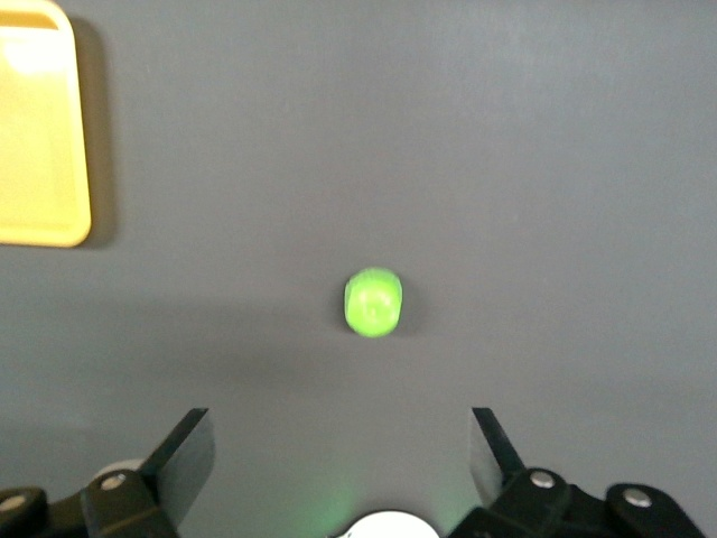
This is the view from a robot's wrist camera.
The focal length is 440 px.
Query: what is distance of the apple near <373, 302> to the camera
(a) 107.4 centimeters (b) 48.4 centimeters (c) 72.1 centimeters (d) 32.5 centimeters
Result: b
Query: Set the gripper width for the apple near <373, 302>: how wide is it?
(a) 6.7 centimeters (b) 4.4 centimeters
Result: a
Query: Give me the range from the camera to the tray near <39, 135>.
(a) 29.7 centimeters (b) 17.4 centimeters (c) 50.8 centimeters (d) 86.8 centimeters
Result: c
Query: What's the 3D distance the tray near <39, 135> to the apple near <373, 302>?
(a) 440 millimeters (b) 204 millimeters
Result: a
